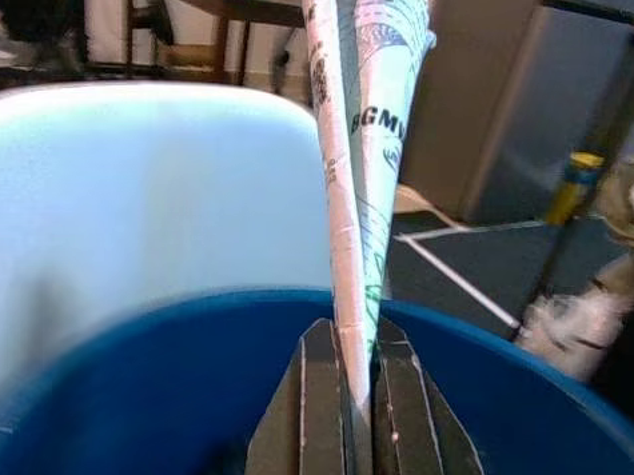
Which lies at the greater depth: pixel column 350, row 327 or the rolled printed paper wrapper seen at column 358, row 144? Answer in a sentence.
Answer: Of the two, pixel column 350, row 327 and the rolled printed paper wrapper seen at column 358, row 144, the farther is the rolled printed paper wrapper seen at column 358, row 144.
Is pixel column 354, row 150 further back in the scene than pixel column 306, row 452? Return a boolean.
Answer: True
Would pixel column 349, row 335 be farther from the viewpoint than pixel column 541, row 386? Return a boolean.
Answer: False
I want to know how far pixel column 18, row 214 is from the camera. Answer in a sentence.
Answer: Relative to the camera, pixel column 18, row 214 sits at a depth of 11.8 inches.
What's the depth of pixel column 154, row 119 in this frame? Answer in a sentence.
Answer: From where the picture was taken, pixel column 154, row 119 is about 13.8 inches away.
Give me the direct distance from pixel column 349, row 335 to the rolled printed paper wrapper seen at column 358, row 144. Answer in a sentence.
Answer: In the real scene, pixel column 349, row 335 and the rolled printed paper wrapper seen at column 358, row 144 are separated by 1.6 inches, point to point.
